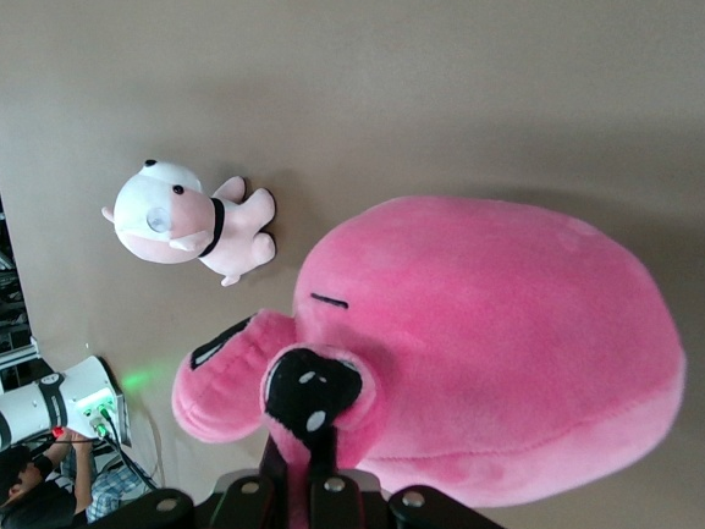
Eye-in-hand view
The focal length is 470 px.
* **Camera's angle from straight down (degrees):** 44°
